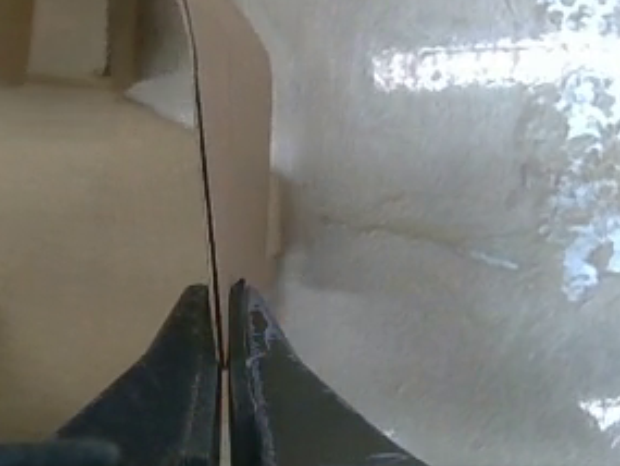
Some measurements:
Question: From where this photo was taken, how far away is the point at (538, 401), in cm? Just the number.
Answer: 19.4

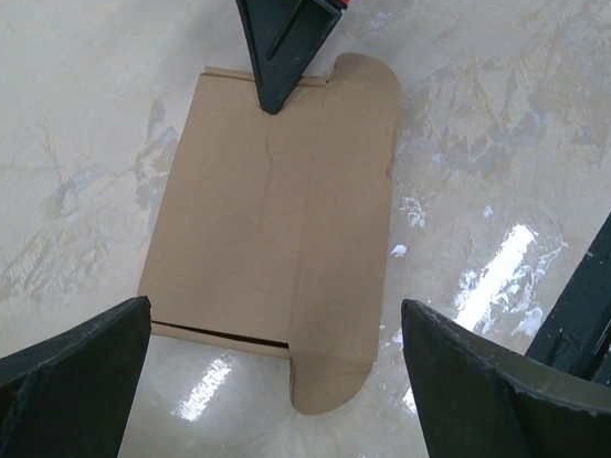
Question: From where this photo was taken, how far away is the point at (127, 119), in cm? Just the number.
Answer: 35.0

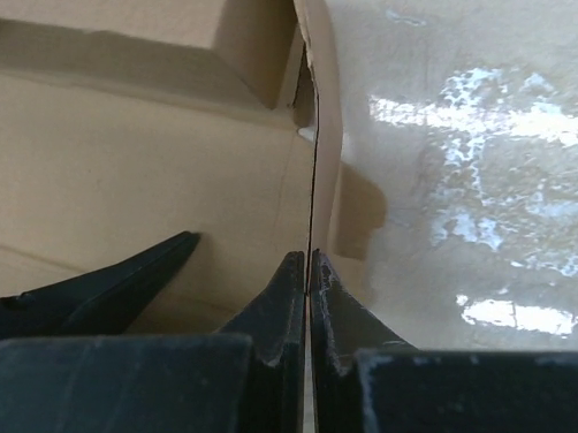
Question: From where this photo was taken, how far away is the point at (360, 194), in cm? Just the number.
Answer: 19.8

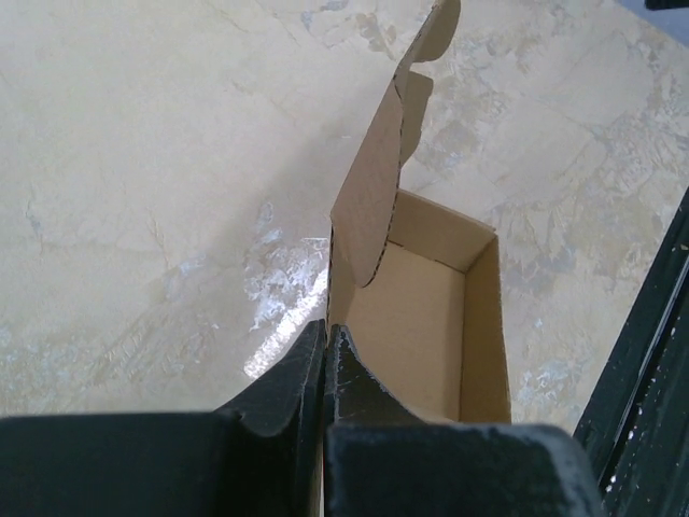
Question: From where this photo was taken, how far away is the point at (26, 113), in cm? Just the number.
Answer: 37.6

